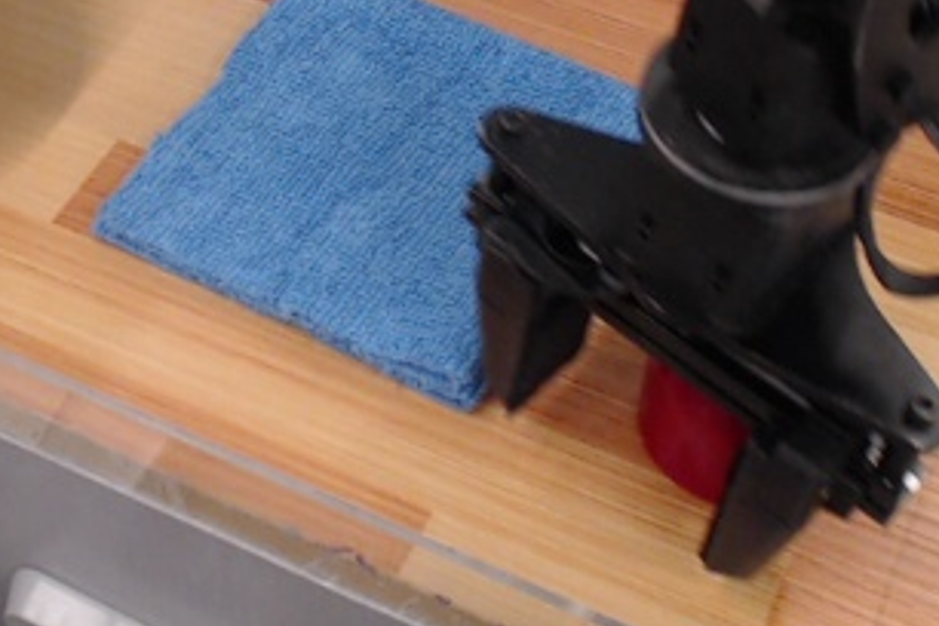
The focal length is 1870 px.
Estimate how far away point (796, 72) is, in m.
0.279
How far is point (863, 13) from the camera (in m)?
0.261
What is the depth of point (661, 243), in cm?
33.0
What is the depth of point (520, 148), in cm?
35.8
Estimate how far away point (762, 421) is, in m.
0.348
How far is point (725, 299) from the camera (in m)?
0.325
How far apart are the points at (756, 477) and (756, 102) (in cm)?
8.7
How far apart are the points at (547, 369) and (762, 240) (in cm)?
9.9
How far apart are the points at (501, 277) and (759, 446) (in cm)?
6.0
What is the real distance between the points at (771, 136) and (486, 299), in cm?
10.0
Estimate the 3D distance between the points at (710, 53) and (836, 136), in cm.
2.4
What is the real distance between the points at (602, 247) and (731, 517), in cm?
6.0
